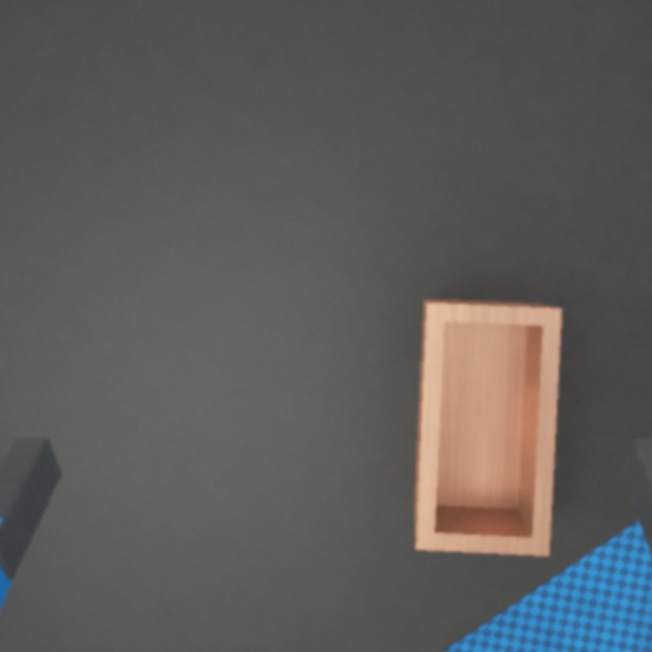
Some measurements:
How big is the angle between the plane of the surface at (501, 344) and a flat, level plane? 0°
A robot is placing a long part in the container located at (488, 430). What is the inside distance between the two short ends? 0.08 m
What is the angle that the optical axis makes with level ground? 82°
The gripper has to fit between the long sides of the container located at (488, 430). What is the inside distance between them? 0.04 m
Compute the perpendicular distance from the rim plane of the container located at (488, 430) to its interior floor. 0.03 m
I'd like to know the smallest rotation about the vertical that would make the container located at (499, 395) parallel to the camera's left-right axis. 88°
